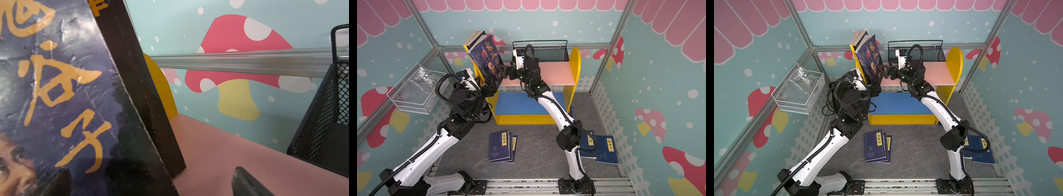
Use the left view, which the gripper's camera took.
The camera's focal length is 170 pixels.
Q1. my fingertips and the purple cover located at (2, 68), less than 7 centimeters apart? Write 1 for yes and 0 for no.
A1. 0

